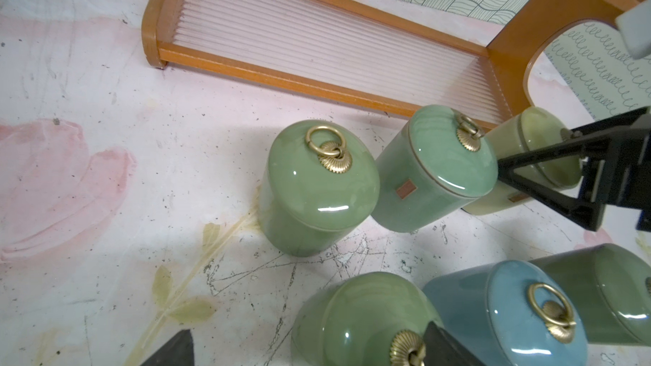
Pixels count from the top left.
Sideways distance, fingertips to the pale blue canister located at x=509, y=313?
Approximately 4.7 in to the right.
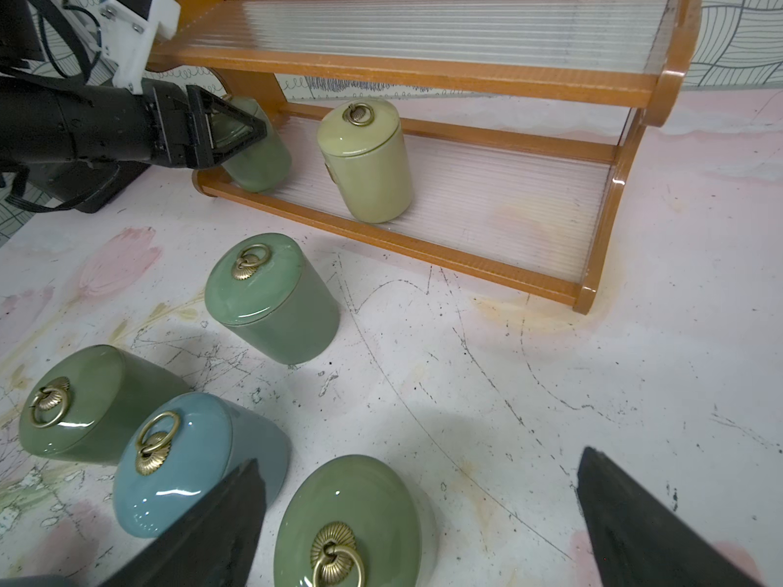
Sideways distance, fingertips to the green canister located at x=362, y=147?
Approximately 2.0 in to the left.
